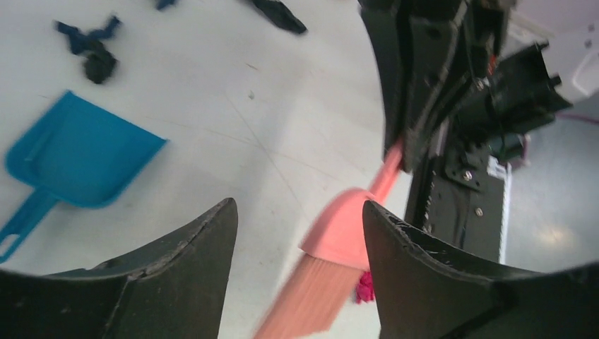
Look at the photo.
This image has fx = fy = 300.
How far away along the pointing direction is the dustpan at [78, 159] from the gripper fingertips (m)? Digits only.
0.143
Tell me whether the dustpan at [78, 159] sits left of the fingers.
yes
